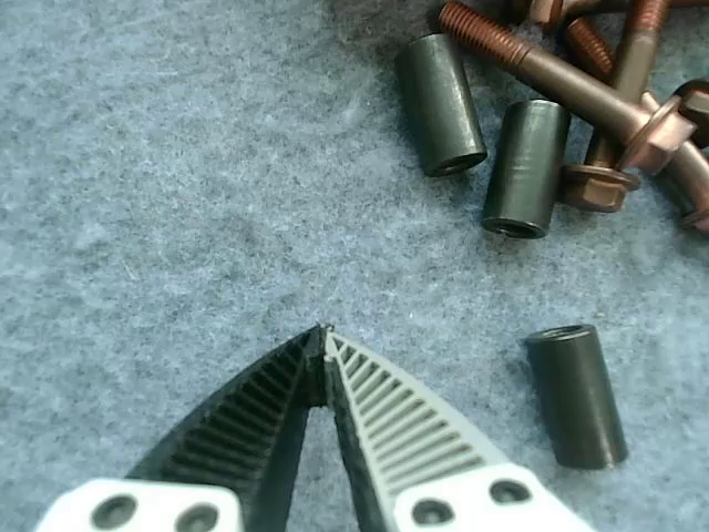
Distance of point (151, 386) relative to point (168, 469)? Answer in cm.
5.9
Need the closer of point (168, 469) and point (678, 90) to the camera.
point (168, 469)
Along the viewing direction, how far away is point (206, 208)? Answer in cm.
14.1
